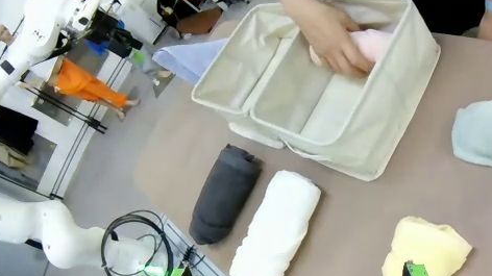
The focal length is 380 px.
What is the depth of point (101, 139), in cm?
382.0
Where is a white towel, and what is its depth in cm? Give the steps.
Position in the image: (278, 226)
Edges: (250, 224), (297, 247)
Apparent size = sqrt((297 - 250)^2 + (247 - 224)^2) = 52 px
Actual size ≈ 9.0 cm
Depth = focal length * actual size / apparent size = 380 * 9.0 / 52 = 65.8 cm
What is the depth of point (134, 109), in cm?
352.6
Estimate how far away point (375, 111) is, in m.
0.545
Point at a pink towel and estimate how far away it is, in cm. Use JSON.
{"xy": [371, 42], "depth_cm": 57.4}
